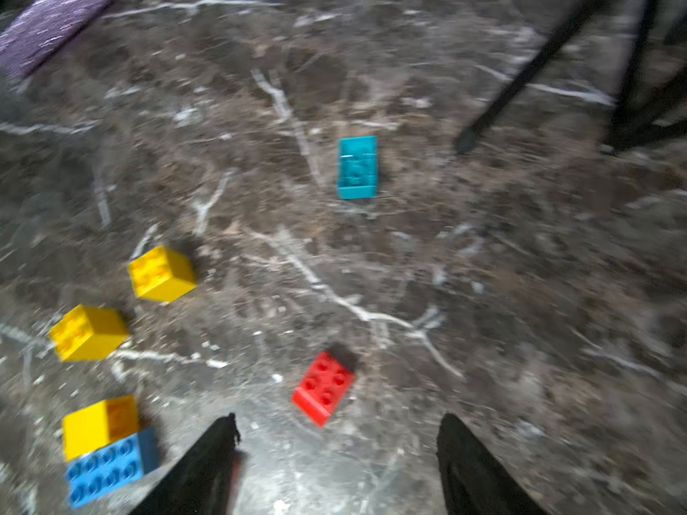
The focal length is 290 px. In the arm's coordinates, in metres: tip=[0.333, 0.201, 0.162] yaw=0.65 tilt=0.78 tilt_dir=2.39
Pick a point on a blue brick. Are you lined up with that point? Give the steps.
Blue brick: pixel (116, 465)
Going straight down, the gripper lands at: (362, 390)
Error right in the image ≈ -0.199 m
Error up in the image ≈ -0.057 m
Image right, in the arm's axes = (cos(yaw), sin(yaw)) = (cos(0.65), sin(0.65)) = (0.796, 0.605)
Image up, in the arm's axes = (-sin(yaw), cos(yaw)) = (-0.605, 0.796)
Move = error right × image right + error up × image up = -0.199 × (0.796, 0.605) + (-0.057) × (-0.605, 0.796) = (-0.124, -0.166) m
Target = tip + move = (0.333, 0.201) + (-0.124, -0.166) = (0.209, 0.035) m
Length of the move = √((-0.124)² + (-0.166)²) = 0.207 m
Lined up (within 0.02 m)? 0.207 ≥ 0.02, so no
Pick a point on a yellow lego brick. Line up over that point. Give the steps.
Yellow lego brick: pixel (162, 274)
Going straight down, the gripper lands at: (362, 390)
Error right in the image ≈ -0.164 m
Error up in the image ≈ 0.085 m
Image right, in the arm's axes = (cos(yaw), sin(yaw)) = (cos(0.65), sin(0.65)) = (0.796, 0.605)
Image up, in the arm's axes = (-sin(yaw), cos(yaw)) = (-0.605, 0.796)
Move = error right × image right + error up × image up = -0.164 × (0.796, 0.605) + 0.085 × (-0.605, 0.796) = (-0.182, -0.032) m
Target = tip + move = (0.333, 0.201) + (-0.182, -0.032) = (0.151, 0.169) m
Length of the move = √((-0.182)² + (-0.032)²) = 0.185 m
Lined up before moving (within 0.02 m)? 0.185 ≥ 0.02, so no
